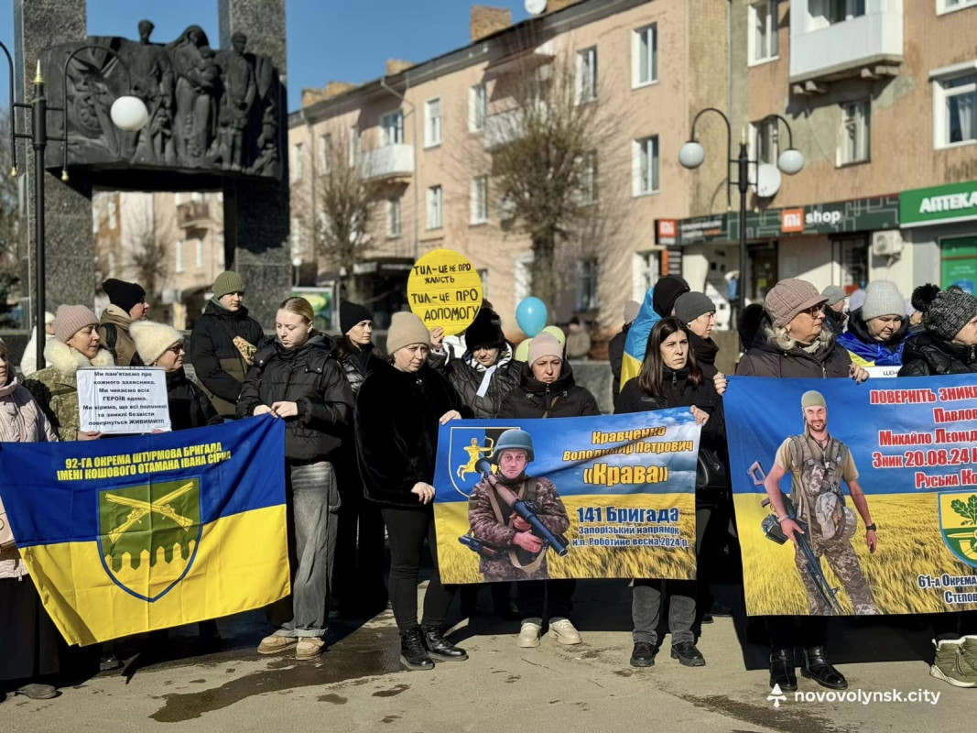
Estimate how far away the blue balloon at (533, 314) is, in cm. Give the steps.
Edge pixels: (531, 295), (531, 337)
Real size: about 35.0 cm
Apparent size = 337 - 295 = 42 px
Focal length: about 1270 px
Distance = focal length * real size / apparent size = 1270 * 35.0 / 42 = 1058.3 cm
